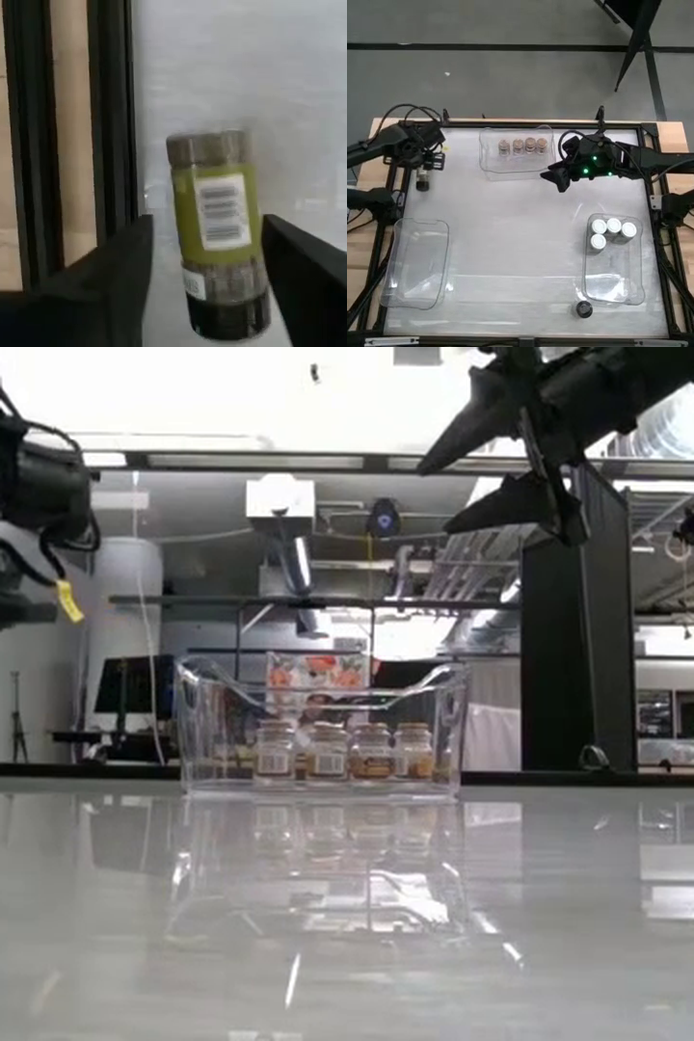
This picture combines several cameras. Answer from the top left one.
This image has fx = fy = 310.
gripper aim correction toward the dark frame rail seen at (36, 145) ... 10.0 centimetres left; 0.8 centimetres up
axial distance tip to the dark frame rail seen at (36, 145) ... 8.8 centimetres
